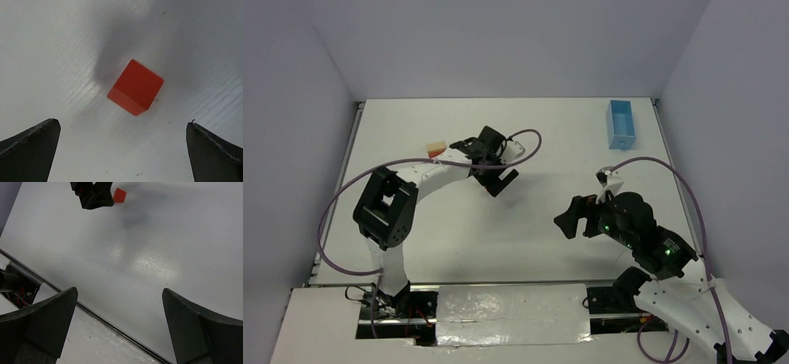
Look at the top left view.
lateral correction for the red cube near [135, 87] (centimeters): 0.9 right
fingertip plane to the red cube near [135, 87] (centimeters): 3.5
